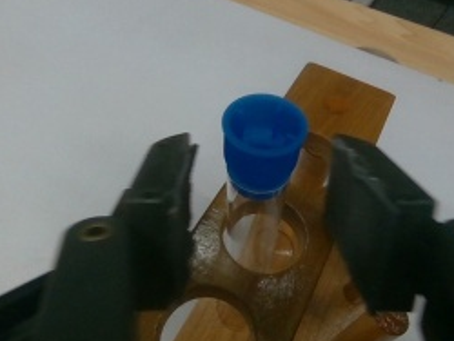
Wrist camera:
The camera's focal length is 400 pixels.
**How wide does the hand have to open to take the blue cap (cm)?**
1.2 cm

